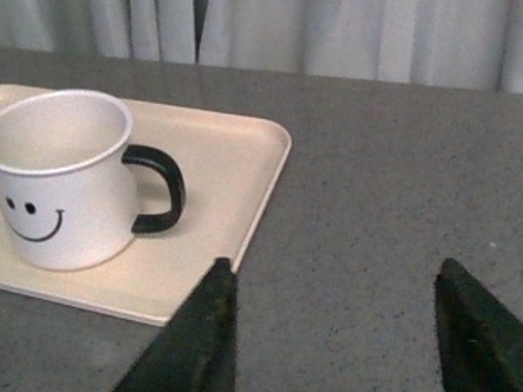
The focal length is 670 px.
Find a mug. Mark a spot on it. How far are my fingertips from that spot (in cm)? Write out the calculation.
Where the fingertips would meet: pixel (334, 278), depth ≈ 10.0 cm
Mug: pixel (56, 149), depth ≈ 46.2 cm
Forward = object depth − fingertip depth = 46.2 − 10.0 = 36.2 cm
Right of the fingertips ≈ -16.5 cm
Down from the fingertips ≈ -0.8 cm
Straight-line distance = √(forward² + right² + down²) = √(36.2² + (-16.5)² + (-0.8)²) = 39.8 cm
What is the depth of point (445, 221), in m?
0.479
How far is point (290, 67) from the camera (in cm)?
68.5
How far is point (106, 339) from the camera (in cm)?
39.0
